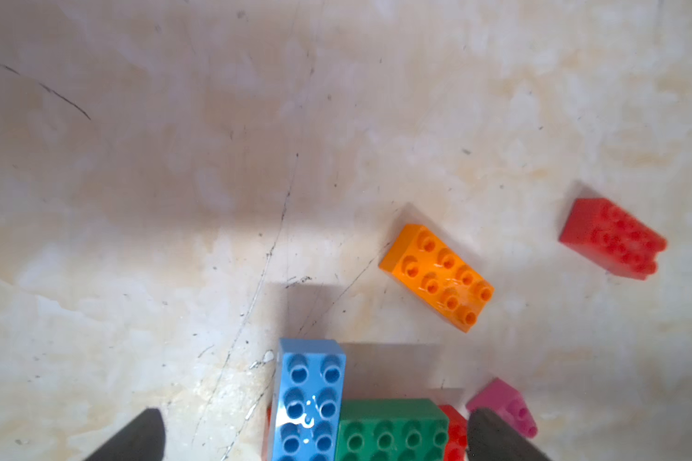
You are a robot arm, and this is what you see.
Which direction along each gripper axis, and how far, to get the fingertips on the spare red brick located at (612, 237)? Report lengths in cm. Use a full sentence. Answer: I can touch the spare red brick located at (612, 237) with my fingertips by moving 19.5 centimeters right, 0.2 centimeters up and 12.3 centimeters forward.
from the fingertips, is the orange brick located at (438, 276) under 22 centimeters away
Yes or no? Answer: Yes
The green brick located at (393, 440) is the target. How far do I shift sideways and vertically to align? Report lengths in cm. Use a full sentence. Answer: Centering the claw on the green brick located at (393, 440) means moving it 4.1 centimeters right and 6.7 centimeters down.
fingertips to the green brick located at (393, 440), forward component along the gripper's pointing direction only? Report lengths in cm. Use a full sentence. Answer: Counting only the direction the gripper points, the green brick located at (393, 440) is ahead of the jaw tips by 4.0 centimeters.
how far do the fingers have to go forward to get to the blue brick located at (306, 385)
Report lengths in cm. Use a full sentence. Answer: In the pointing direction, the distance still to close between the jaws and the blue brick located at (306, 385) is 4.4 centimeters.
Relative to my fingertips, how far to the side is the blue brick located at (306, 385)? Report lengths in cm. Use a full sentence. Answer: Lining my fingers up with the blue brick located at (306, 385) takes a sideways move of 0.4 centimeters left.
